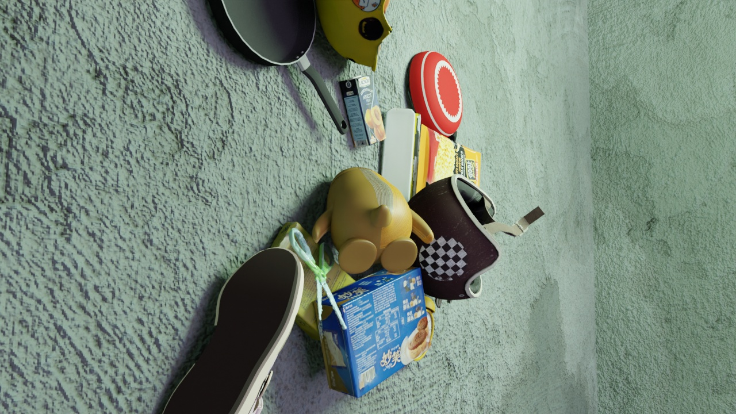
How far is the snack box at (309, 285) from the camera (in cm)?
85.4
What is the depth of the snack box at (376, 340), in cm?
89.4
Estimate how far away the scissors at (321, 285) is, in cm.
79.0
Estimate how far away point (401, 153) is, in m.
1.075
